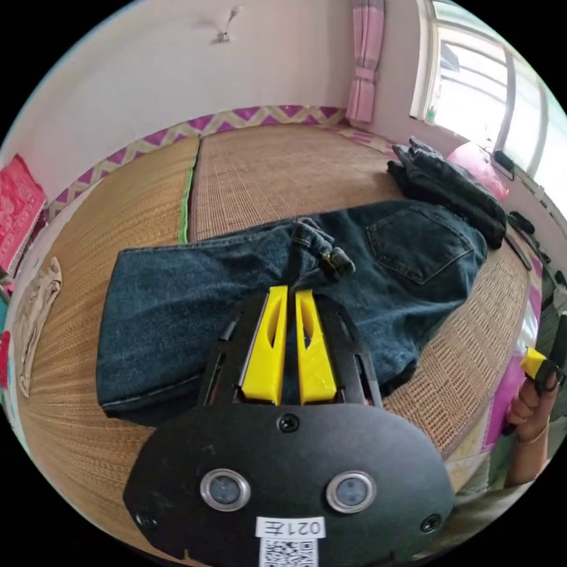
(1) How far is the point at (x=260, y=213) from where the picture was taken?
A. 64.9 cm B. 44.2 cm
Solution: B
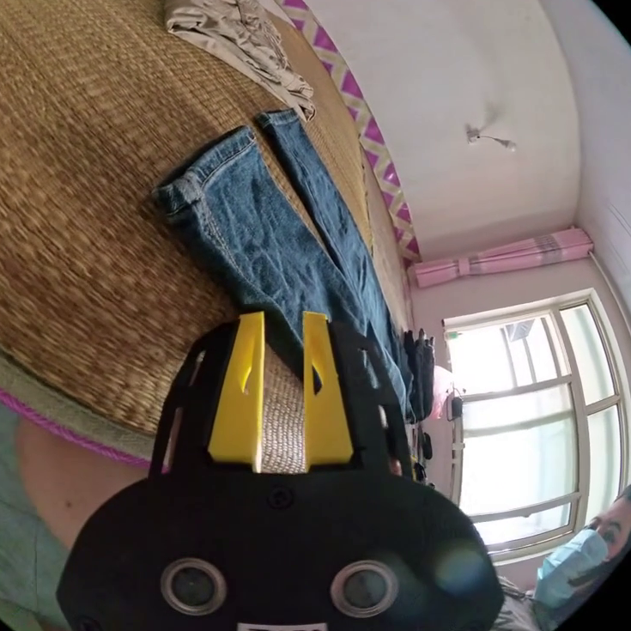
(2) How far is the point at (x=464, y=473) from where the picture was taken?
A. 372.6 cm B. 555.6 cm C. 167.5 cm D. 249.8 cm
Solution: C
